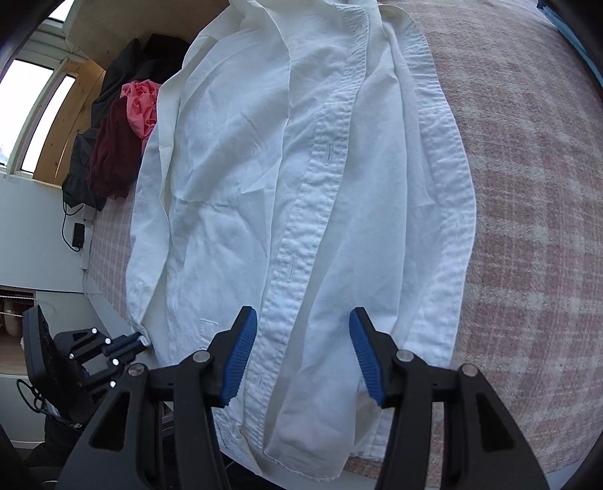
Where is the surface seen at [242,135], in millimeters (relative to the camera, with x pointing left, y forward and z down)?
(47, 162, -90)

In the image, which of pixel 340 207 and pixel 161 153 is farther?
pixel 161 153

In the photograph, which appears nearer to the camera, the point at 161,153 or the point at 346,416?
the point at 346,416

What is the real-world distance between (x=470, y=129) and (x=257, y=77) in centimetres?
17.3

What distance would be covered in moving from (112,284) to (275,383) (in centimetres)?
39.4

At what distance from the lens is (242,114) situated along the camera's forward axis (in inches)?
6.21

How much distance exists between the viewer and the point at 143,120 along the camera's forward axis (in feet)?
0.870

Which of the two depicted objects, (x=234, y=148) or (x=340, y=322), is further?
(x=234, y=148)

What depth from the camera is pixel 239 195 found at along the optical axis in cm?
16.5

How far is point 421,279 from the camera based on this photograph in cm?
11.1

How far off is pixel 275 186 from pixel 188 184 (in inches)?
3.33

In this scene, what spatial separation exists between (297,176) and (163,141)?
0.160m

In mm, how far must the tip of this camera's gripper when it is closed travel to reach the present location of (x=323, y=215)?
58

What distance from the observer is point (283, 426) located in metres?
0.111

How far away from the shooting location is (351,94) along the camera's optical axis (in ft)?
0.415

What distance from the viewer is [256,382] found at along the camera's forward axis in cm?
12.7

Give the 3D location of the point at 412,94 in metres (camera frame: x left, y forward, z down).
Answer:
(-0.074, 0.117, -0.105)

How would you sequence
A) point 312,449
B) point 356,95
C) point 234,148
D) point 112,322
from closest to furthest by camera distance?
point 312,449
point 356,95
point 234,148
point 112,322

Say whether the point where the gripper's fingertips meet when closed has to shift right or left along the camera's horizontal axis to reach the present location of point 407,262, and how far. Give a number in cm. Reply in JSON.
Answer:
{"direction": "right", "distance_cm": 5.5}

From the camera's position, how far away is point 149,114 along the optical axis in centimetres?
27.0

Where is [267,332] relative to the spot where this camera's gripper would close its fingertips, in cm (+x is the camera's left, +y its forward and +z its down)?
(2.2, 0.1, 1.1)

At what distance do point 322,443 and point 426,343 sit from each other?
0.085 m

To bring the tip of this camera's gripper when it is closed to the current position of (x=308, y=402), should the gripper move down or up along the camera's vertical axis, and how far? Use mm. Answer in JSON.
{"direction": "down", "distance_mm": 51}

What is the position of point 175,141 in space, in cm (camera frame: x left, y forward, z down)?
(13.2, 19.5, -11.4)

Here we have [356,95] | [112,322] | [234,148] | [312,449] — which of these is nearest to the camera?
[312,449]

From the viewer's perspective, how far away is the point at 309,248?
130 millimetres

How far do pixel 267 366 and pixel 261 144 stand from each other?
6.11 inches
